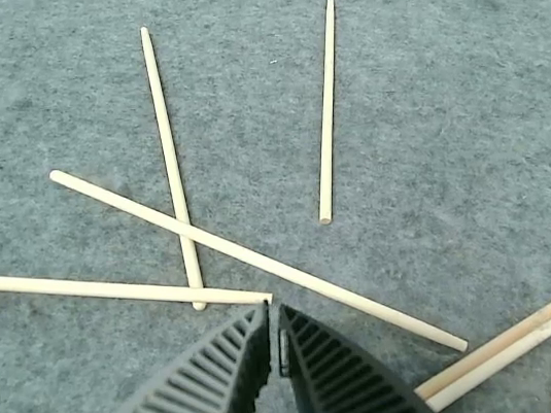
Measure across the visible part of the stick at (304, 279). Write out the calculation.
True size ≈ 20.2 cm
Endpoints: (50, 174), (466, 346)
Apparent size = √((466 − 50)² + (346 − 174)²) = 450 px
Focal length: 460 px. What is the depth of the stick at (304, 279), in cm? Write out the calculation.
Depth = focal length × true size ÷ apparent size = 460 × 20.2 ÷ 450 = 20.6 cm
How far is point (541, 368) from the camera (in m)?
0.190
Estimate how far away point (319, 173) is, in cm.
23.4
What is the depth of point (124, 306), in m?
0.187
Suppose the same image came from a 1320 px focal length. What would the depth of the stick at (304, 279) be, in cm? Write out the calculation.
Depth = focal length × true size ÷ apparent size = 1320 × 20.2 ÷ 450 = 59.3 cm
